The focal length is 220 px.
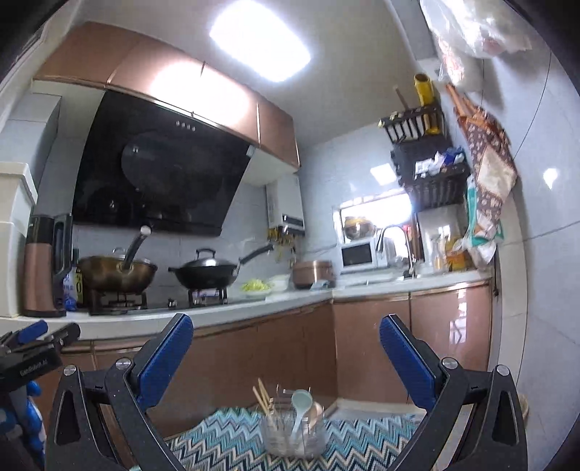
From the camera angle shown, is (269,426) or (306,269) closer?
(269,426)

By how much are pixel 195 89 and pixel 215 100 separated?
13.9 centimetres

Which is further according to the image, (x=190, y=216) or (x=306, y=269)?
(x=306, y=269)

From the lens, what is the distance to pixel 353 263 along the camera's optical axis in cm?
172.4

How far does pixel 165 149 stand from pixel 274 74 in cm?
91.8

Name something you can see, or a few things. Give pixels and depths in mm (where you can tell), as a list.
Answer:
- pale blue spoon [301, 402]: 404 mm
- zigzag-patterned blue mat [225, 435]: 430 mm
- wire utensil basket [294, 437]

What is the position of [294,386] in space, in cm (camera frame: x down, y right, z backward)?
(59.8, 3.3, -87.0)

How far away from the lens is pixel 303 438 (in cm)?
34.2

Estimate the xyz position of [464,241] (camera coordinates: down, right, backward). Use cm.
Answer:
(-5.3, 84.7, -81.1)

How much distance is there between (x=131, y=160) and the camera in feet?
2.19

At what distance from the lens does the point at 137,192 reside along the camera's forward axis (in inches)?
33.40

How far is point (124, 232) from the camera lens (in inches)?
35.42

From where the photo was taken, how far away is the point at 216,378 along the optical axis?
59.4 cm

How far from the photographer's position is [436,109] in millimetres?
833

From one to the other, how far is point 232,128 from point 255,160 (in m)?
0.31

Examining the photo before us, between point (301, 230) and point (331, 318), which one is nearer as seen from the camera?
point (331, 318)

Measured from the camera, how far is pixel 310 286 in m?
1.63

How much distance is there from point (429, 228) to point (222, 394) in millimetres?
1616
